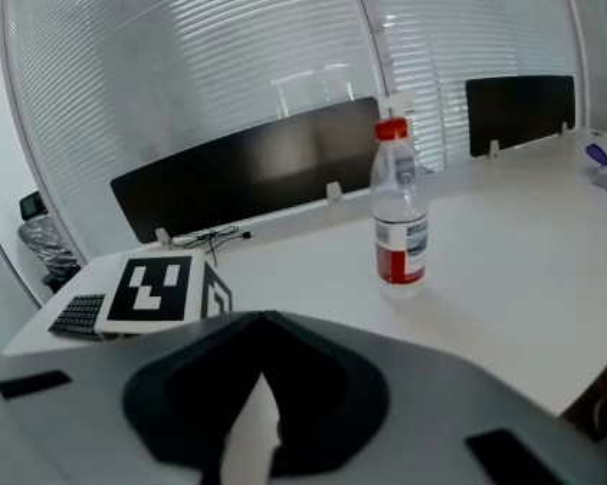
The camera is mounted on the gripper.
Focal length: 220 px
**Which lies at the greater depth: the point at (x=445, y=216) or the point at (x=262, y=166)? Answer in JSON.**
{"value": "point at (x=262, y=166)"}

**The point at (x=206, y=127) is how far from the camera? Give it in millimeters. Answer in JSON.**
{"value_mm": 489}

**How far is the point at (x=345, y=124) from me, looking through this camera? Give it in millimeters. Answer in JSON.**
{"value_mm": 488}

